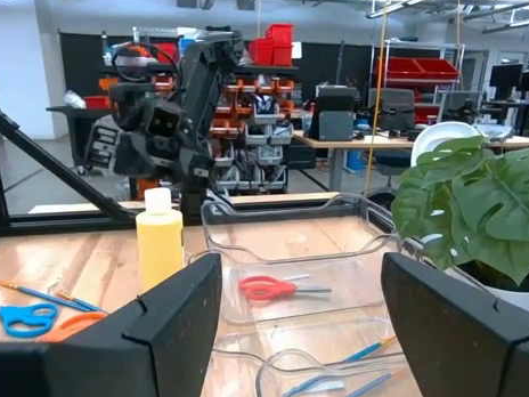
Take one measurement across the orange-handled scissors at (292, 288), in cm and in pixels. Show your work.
Real size ≈ 12.5 cm
Edge pixels: (241, 288), (330, 288)
Apparent size = 330 - 241 = 89 px
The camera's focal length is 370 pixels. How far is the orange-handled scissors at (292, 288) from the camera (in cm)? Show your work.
Depth = focal length * real size / apparent size = 370 * 12.5 / 89 = 52.0 cm
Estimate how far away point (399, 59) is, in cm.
466.5
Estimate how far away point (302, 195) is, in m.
0.92
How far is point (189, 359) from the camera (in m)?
0.08
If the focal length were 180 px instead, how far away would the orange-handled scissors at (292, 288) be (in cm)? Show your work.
Depth = focal length * real size / apparent size = 180 * 12.5 / 89 = 25.3 cm
